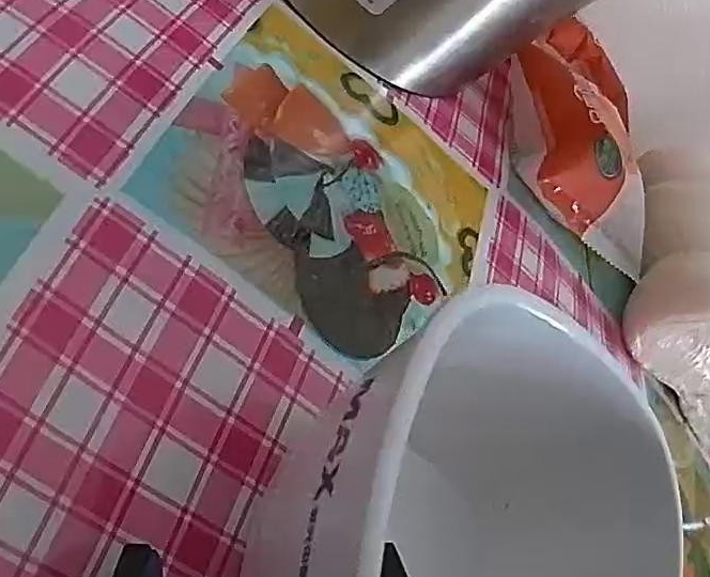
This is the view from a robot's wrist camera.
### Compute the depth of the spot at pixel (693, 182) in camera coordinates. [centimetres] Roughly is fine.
Looks like 32 centimetres.

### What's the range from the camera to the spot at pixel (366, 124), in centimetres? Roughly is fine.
Around 23 centimetres.

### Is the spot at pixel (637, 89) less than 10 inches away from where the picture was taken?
nope

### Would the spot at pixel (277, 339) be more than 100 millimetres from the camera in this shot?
yep

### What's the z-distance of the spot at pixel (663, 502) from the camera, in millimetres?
Approximately 152 millimetres.

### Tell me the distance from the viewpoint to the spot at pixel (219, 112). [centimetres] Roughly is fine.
18 centimetres, roughly.

